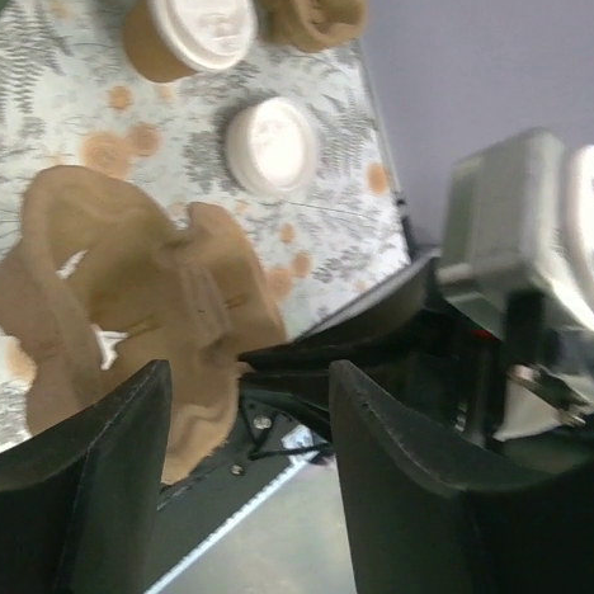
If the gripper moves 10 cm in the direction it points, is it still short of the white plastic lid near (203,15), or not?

yes

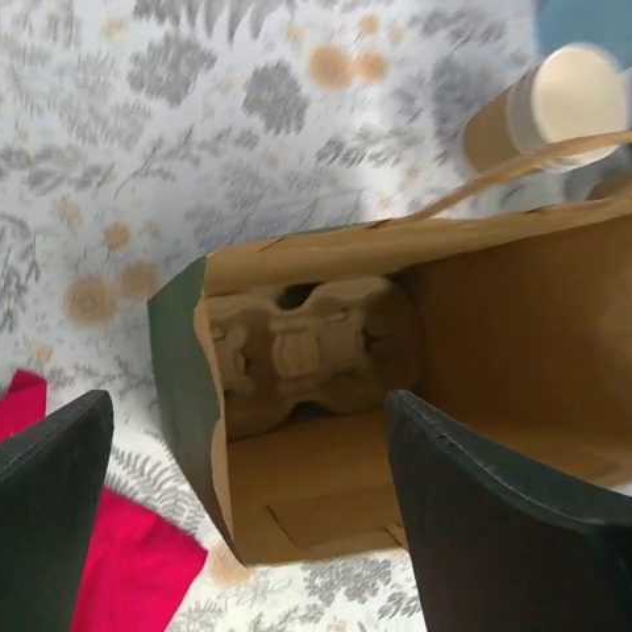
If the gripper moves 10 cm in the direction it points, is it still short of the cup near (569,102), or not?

yes

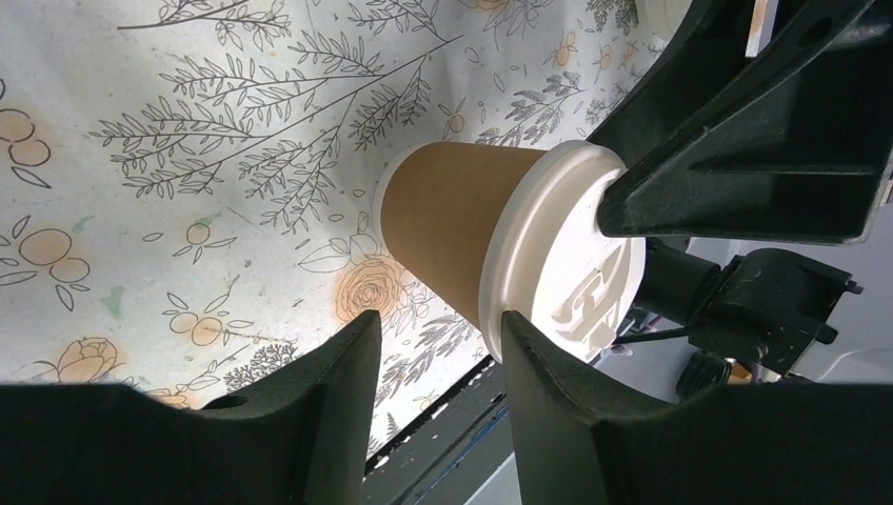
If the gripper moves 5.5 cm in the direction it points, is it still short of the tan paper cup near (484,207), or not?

no

